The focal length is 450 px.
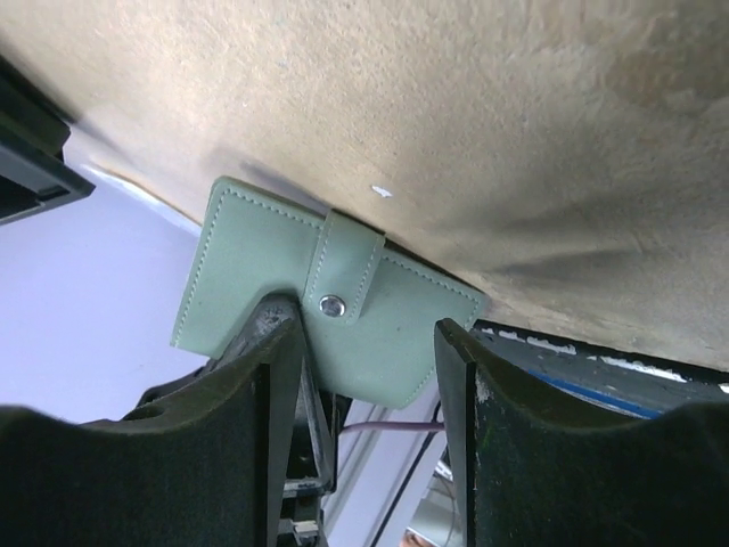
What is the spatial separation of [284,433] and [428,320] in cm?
7.6

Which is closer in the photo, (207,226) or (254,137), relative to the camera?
(254,137)

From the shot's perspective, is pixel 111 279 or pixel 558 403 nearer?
pixel 558 403

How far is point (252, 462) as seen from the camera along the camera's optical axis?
86 mm

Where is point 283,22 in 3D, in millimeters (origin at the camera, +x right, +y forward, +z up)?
(-14, 70, 40)

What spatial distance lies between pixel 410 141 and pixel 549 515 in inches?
2.62

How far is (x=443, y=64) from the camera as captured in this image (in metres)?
0.061

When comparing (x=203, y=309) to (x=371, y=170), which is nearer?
(x=371, y=170)

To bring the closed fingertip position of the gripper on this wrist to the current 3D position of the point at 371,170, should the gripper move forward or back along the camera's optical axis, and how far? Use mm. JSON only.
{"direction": "back", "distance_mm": 41}

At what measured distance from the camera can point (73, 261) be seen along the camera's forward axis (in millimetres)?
606

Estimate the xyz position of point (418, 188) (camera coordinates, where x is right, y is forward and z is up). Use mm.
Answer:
(11, 106, 21)

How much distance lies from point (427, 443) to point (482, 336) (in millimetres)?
857

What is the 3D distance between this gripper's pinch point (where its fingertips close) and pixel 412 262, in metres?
0.029

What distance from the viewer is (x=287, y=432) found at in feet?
0.394

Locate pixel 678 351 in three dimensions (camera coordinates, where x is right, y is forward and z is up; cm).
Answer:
(8.5, 12.3, -2.0)

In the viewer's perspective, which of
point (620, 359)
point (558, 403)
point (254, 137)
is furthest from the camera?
point (620, 359)

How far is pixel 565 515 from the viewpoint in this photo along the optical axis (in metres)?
0.057

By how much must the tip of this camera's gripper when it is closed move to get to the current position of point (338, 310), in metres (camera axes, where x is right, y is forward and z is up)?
(-0.011, 0.012, 0.005)

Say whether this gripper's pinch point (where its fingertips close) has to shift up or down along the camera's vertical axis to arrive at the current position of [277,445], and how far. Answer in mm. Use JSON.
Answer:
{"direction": "down", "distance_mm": 24}

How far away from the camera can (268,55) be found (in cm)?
8.2

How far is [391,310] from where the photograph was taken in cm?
17.0

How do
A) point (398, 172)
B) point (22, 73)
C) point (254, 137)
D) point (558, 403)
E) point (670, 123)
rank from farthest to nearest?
point (22, 73)
point (254, 137)
point (398, 172)
point (558, 403)
point (670, 123)

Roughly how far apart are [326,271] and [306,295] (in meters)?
0.013

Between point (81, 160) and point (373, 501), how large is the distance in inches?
33.24

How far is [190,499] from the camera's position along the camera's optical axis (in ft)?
0.202

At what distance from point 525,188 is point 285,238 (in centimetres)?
9.7

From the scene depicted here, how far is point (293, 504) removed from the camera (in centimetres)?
18.8
